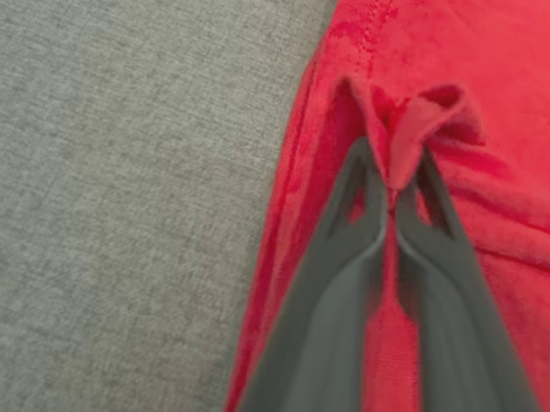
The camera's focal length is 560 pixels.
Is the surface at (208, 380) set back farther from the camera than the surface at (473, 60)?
No
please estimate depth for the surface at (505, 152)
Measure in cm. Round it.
Somewhere near 16 cm.
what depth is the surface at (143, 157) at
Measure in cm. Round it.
15 cm.
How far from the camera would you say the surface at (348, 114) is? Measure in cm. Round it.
Looks like 15 cm.
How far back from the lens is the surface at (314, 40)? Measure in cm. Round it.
Maybe 17 cm.
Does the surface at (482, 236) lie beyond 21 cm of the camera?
No
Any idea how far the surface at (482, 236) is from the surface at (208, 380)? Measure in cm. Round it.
approx 7 cm
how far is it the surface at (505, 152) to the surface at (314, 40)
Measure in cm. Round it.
Straight line: 7 cm.
